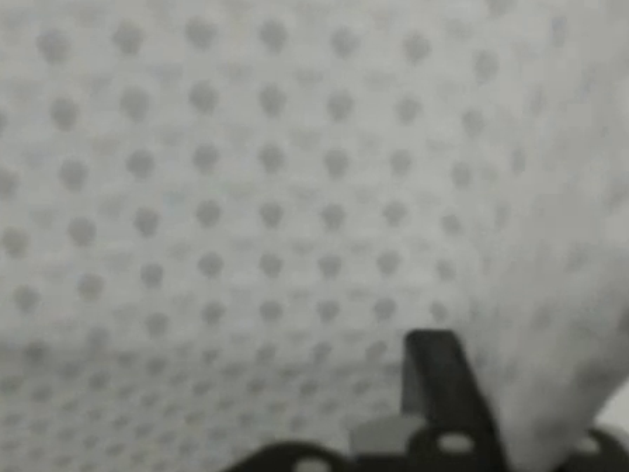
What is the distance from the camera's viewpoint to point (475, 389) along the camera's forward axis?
14.7 centimetres

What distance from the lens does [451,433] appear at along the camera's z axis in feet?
0.43

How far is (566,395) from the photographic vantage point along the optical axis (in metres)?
0.14

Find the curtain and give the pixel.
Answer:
(10, 142)

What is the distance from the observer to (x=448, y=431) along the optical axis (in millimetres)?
131
